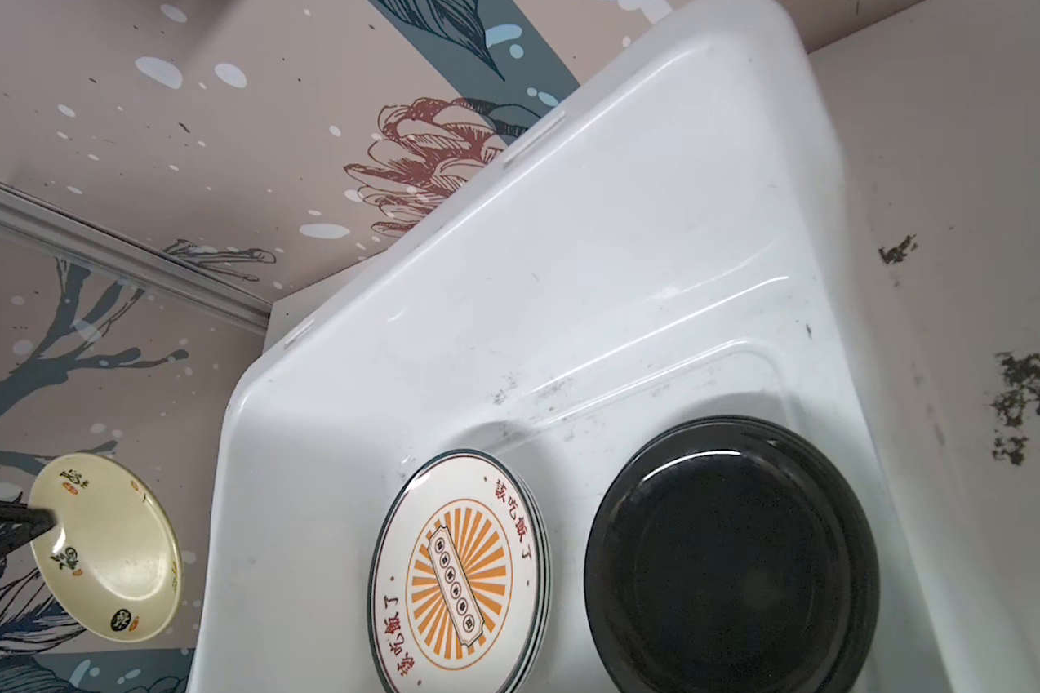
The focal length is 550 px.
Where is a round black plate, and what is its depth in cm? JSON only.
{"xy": [733, 553], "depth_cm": 28.3}
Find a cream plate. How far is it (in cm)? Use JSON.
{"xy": [107, 556], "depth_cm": 46.1}
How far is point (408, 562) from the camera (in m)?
0.437
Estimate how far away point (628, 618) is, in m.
0.308
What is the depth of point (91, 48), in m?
0.438
